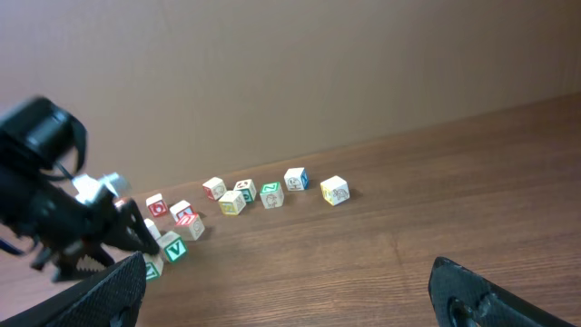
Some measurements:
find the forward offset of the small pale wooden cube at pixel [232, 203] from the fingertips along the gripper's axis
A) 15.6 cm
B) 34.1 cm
B

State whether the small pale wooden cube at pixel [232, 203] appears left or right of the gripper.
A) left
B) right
A

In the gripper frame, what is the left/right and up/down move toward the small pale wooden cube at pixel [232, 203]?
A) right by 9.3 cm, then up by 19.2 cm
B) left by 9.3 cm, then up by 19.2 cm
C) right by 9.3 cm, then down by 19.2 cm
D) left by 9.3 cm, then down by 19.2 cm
D

